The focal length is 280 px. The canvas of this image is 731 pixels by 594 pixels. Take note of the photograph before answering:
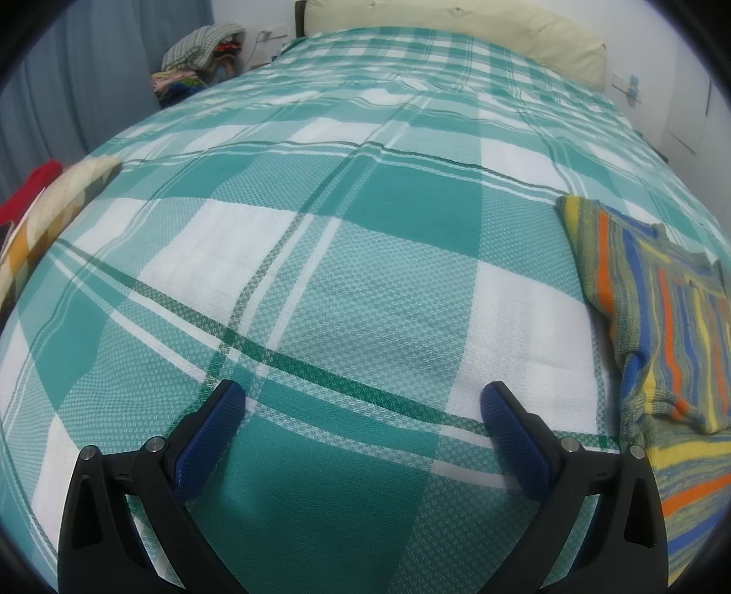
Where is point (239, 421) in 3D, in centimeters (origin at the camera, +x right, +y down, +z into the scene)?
(-4.2, 4.1, 8.5)

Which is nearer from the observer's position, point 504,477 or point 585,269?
point 504,477

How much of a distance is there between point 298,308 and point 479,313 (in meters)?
0.07

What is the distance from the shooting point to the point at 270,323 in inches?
4.13

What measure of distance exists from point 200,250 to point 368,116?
0.760 feet

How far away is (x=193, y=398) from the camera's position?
0.281 ft

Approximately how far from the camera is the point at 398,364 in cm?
9.4

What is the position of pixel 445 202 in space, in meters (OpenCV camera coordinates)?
(0.048, -0.058, 0.149)

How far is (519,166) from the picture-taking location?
0.18 metres

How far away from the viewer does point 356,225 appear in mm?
138

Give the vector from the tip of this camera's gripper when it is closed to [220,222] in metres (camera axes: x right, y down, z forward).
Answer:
(-0.083, -0.082, 0.017)

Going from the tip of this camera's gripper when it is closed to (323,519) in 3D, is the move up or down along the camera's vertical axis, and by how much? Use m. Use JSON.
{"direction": "down", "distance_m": 0.031}

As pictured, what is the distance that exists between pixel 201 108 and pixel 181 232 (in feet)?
1.90

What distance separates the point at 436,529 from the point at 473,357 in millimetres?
61

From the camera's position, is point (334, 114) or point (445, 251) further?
point (334, 114)

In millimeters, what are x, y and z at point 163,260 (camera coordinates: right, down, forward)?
(-113, -25, 131)

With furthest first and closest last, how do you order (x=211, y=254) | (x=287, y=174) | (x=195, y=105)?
(x=195, y=105), (x=287, y=174), (x=211, y=254)

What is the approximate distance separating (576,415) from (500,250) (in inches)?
3.37

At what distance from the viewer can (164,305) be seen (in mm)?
111

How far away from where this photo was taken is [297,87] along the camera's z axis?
44.3cm

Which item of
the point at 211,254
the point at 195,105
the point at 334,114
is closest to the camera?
the point at 211,254

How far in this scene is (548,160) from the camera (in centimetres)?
20.1

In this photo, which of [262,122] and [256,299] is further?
[262,122]

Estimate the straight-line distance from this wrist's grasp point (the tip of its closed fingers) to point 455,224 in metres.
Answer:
0.09

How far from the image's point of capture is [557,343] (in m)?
0.10

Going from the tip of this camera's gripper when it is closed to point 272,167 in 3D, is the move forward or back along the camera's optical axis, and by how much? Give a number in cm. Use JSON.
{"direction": "forward", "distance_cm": 5.4}

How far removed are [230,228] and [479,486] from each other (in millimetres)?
167
